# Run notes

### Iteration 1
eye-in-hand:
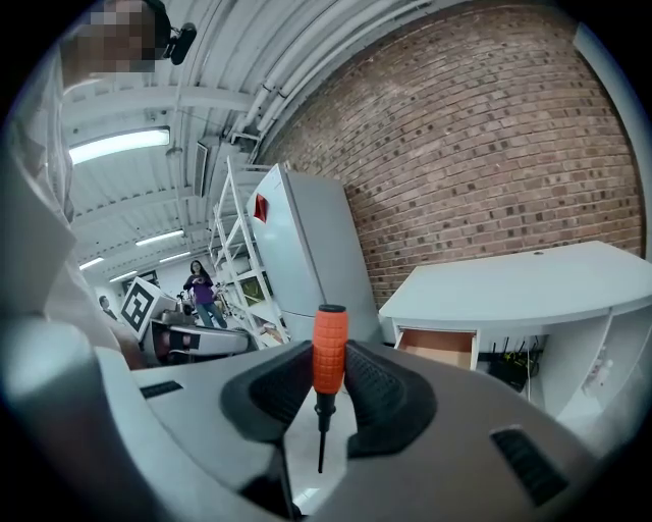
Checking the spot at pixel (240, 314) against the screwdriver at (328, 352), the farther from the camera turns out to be the spot at pixel (240, 314).

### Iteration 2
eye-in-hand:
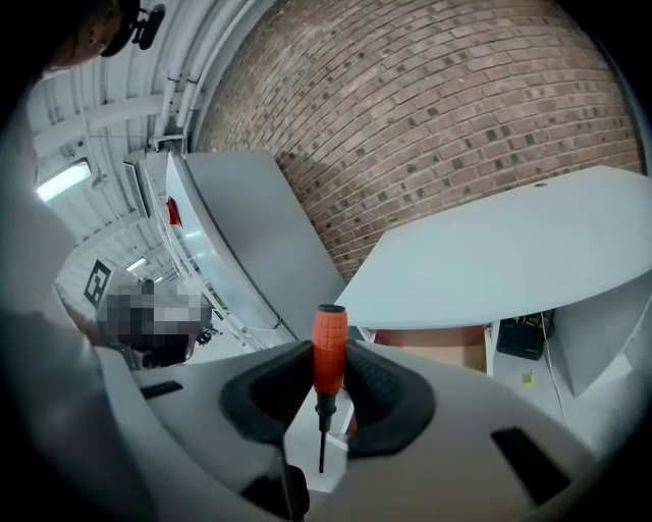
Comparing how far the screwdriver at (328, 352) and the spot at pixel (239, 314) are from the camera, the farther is the spot at pixel (239, 314).
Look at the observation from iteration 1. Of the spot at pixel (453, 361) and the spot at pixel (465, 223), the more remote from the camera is the spot at pixel (465, 223).
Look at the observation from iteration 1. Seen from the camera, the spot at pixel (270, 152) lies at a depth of 174 cm.
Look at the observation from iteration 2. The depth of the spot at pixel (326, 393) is 9 cm.
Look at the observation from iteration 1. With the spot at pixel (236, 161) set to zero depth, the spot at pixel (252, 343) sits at -164 cm.
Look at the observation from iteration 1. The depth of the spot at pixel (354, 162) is 106 cm.
